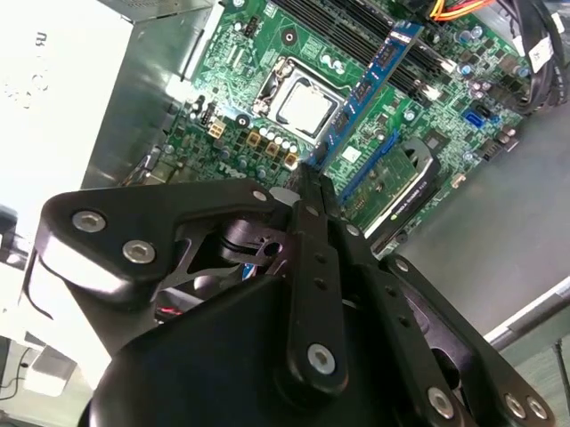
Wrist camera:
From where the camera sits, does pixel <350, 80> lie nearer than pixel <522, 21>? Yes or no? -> no
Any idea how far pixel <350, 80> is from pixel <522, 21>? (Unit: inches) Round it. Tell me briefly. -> Somewhere around 5 in.
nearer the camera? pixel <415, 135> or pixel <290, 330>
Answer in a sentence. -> Pixel <290, 330> is the nearer one.
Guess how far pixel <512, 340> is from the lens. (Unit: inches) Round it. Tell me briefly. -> About 8 in from the camera.
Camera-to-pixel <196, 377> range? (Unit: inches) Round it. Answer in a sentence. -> Its depth is about 2 in.
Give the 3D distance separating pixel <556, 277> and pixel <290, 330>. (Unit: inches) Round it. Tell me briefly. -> 8 in
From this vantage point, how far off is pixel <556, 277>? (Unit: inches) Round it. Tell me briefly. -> Maybe 7 in.
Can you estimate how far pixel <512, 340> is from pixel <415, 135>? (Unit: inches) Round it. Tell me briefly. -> Close to 7 in.
